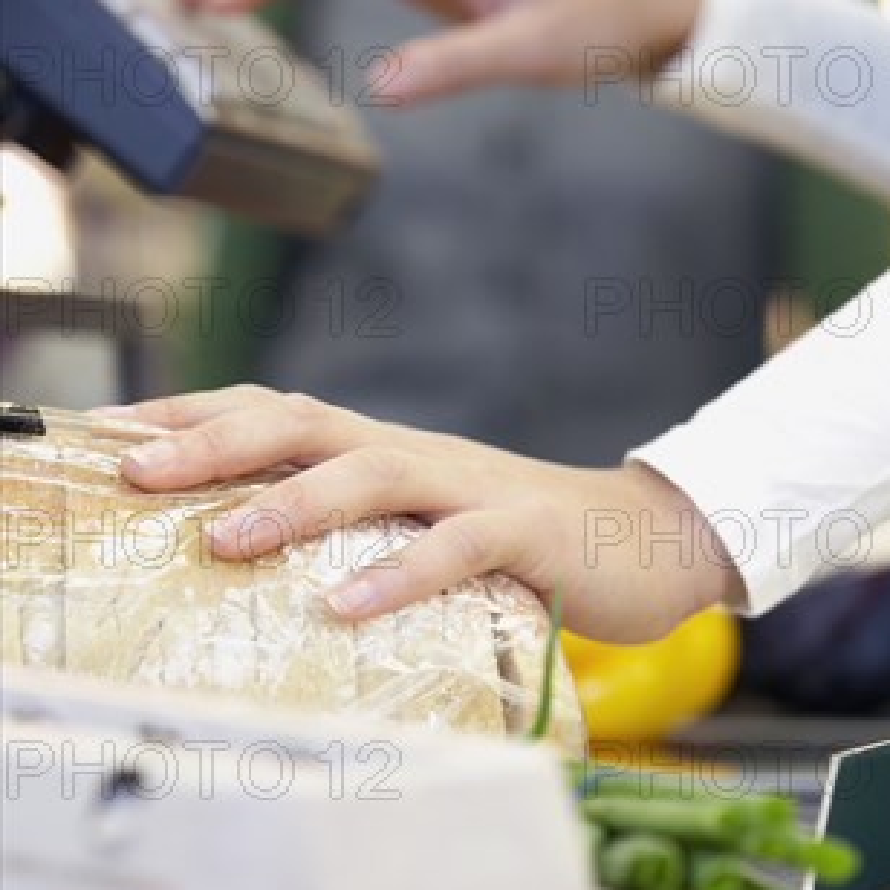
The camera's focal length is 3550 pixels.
<question>Tell me how far into the scene the yellow bell pepper at (654, 677) sits, measured from the camera. [m] Digits only.</question>
<answer>1.21</answer>
